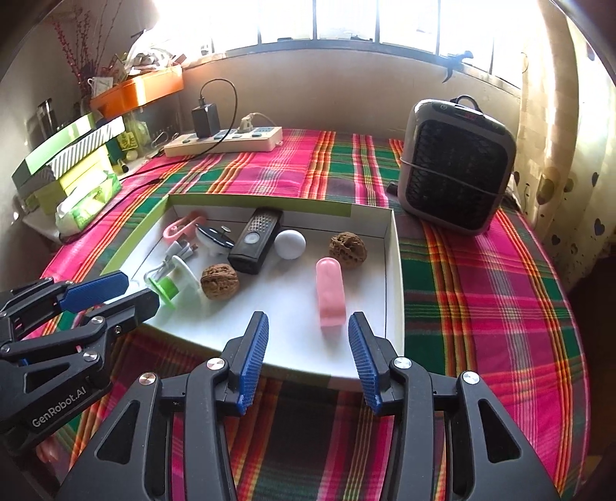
From the viewpoint of someone looking back toward the camera, is the pink clip right of the grey fan heater? Format: JSON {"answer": "yes"}
Of the left or right border of the picture, which does the grey fan heater sit nearer to? Format: JSON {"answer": "right"}
